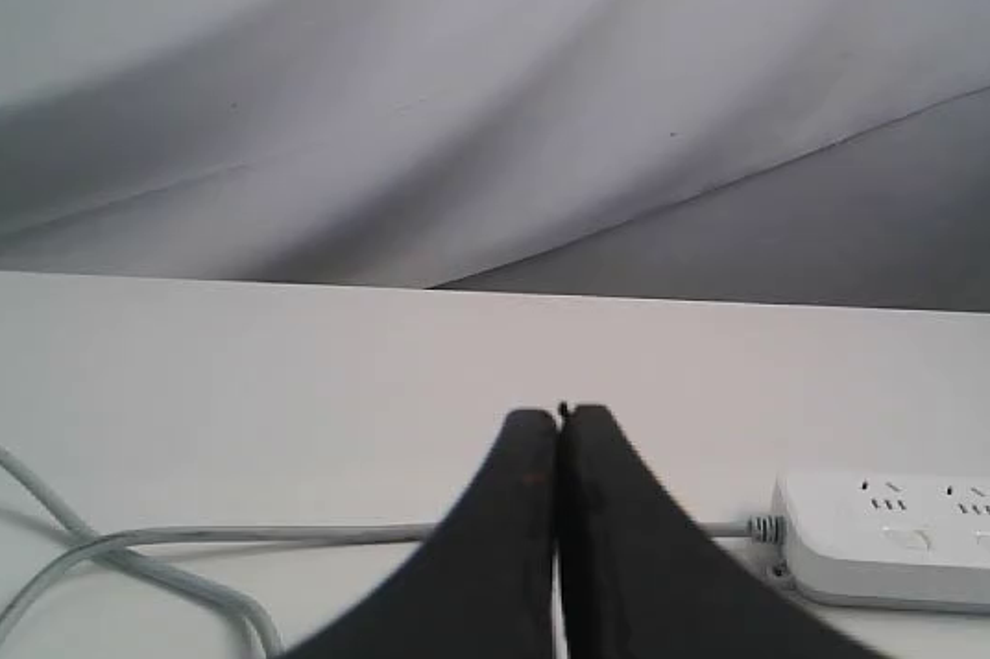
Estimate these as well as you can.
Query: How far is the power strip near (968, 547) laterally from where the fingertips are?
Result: 18.6 cm right.
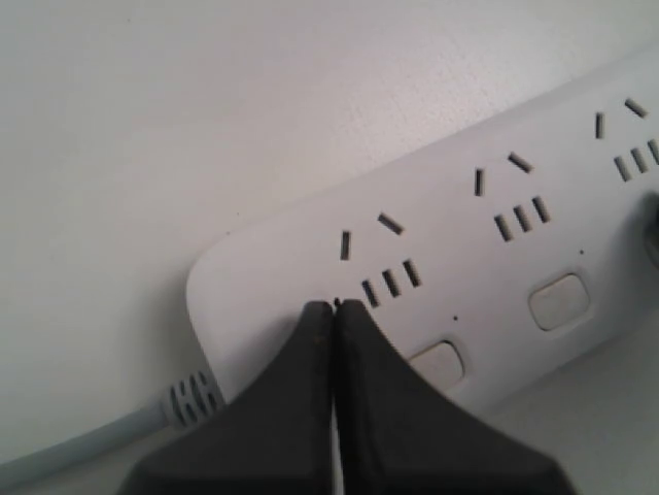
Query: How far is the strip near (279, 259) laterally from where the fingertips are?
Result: 1.4 cm left.
